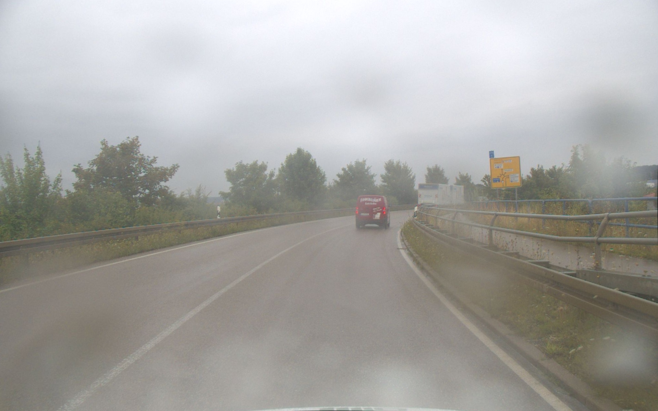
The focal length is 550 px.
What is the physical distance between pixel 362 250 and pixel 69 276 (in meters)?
9.21

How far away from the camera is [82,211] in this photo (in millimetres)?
21441

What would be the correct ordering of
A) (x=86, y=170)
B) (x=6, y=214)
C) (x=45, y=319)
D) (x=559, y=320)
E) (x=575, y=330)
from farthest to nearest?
(x=86, y=170) > (x=6, y=214) > (x=45, y=319) > (x=559, y=320) > (x=575, y=330)

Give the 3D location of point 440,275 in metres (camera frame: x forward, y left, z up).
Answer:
(11.30, -2.17, -1.43)

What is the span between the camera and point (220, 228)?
82.7ft

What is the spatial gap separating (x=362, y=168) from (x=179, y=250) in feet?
196

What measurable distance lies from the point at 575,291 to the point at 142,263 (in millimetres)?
10732

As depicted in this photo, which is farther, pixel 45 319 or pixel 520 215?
pixel 520 215

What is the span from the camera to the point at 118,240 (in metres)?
16.1

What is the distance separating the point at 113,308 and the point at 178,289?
1789 mm

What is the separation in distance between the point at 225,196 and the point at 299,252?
27.9 meters

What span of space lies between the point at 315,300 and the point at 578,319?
3.96 meters

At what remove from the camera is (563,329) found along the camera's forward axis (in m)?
5.93

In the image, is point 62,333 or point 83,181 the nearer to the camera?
point 62,333

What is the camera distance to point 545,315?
6.51 meters

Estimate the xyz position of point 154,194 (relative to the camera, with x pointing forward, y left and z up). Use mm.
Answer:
(26136, 8525, 366)

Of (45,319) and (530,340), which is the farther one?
(45,319)

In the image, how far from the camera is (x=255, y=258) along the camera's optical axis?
15123 millimetres

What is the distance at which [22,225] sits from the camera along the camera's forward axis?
1962 centimetres

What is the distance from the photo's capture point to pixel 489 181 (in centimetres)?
7210

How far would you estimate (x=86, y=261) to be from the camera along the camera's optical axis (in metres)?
13.0

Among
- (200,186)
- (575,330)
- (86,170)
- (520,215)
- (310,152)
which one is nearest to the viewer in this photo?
(575,330)

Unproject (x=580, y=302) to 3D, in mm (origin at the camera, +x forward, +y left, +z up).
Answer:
(5723, -2545, -995)
